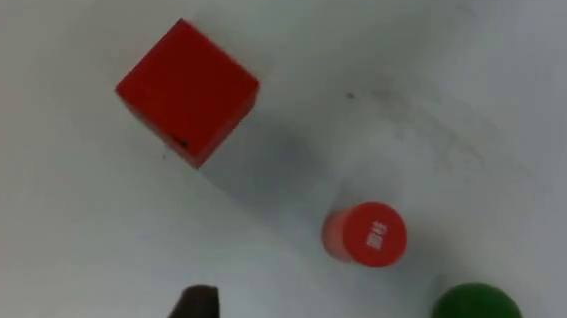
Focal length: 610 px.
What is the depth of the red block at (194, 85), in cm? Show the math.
Real size ≈ 4.9 cm
Opposite edges: (154, 131), (224, 52)
Apparent size = √((224 − 154)² + (131 − 52)²) = 106 px
Depth = focal length × real size / apparent size = 610 × 4.9 / 106 = 28.2 cm
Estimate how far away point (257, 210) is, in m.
0.323
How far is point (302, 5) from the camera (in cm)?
34.3
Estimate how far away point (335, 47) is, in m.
0.340
